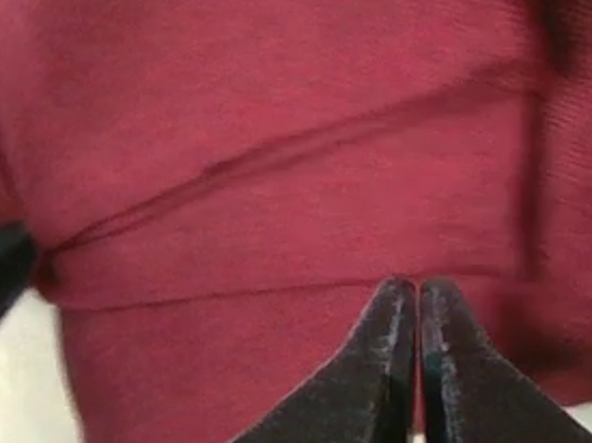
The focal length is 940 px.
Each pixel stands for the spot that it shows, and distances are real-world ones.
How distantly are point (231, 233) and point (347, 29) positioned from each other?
0.213 feet

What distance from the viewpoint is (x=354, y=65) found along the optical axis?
168 mm

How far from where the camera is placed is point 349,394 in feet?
0.32

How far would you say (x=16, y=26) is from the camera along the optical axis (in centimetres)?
25.3

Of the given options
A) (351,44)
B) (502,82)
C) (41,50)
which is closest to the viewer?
(502,82)

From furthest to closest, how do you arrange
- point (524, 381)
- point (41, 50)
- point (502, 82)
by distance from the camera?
point (41, 50) → point (502, 82) → point (524, 381)

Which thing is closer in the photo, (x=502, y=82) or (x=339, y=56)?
(x=502, y=82)

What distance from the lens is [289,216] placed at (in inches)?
7.71

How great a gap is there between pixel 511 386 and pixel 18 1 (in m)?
0.19

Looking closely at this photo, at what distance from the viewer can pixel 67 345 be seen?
309 mm

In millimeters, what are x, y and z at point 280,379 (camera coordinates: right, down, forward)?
(-3, 36, 214)

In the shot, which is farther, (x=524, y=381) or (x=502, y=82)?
(x=502, y=82)

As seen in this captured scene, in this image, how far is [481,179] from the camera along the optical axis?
152 mm

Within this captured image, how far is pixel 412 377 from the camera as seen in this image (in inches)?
4.24

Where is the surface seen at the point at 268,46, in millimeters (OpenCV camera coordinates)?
(-5, -35, 187)

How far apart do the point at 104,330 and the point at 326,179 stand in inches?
4.84

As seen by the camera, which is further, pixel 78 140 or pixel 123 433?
pixel 123 433

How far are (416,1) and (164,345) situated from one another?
0.447ft

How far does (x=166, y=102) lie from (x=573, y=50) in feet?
0.36

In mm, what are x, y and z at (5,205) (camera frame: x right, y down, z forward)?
(-89, -5, 308)

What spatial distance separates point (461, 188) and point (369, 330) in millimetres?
46

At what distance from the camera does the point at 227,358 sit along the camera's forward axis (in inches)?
9.09

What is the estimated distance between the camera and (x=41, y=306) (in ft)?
1.13
